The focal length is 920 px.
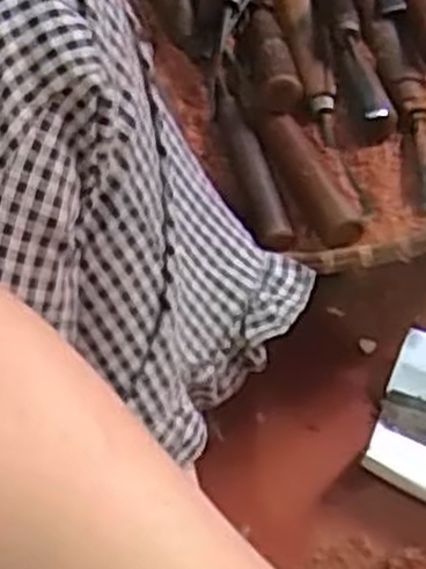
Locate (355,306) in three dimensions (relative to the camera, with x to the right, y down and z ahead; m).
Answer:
(0.099, 0.015, 0.640)

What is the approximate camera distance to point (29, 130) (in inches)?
13.38

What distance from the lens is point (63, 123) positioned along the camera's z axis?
34.6cm

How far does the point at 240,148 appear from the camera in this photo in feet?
1.873

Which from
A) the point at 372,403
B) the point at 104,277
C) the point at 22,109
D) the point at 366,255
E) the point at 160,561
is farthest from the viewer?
the point at 372,403

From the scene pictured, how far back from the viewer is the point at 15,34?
341mm

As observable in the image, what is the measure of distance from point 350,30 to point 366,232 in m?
0.141

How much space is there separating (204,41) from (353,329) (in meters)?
0.220

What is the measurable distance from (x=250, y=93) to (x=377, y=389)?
0.693ft

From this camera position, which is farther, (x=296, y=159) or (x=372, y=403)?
(x=372, y=403)

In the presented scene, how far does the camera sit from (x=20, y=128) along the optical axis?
338mm

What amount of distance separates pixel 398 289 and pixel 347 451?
0.123 meters

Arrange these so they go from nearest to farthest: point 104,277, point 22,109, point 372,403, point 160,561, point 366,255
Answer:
point 160,561 < point 22,109 < point 104,277 < point 366,255 < point 372,403

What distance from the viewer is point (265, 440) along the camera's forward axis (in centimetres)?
59.8

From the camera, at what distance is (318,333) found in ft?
2.074

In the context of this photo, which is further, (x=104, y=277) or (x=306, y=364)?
(x=306, y=364)

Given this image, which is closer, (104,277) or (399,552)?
(104,277)

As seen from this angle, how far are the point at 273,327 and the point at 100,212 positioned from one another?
0.380 feet

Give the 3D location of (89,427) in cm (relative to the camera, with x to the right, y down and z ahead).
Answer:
(-3.6, 4.1, 27.8)

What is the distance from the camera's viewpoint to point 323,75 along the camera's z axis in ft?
1.887

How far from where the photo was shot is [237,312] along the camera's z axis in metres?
0.452

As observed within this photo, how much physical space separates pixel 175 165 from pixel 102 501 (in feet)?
0.710

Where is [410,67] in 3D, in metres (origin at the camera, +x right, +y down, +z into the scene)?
(0.126, -0.138, 0.573)
